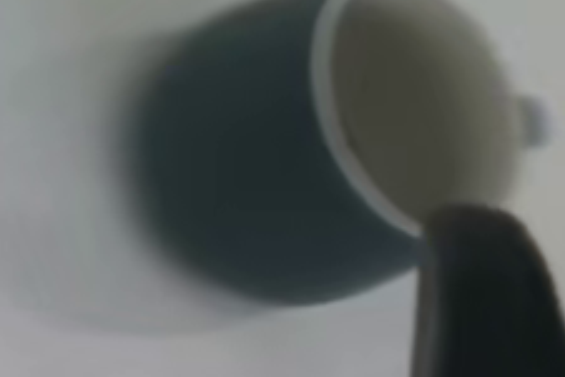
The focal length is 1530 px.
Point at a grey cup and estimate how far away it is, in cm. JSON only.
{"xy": [282, 144], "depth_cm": 40.8}
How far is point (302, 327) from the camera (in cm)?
49.5
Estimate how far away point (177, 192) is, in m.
0.452
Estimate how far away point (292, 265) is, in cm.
42.7
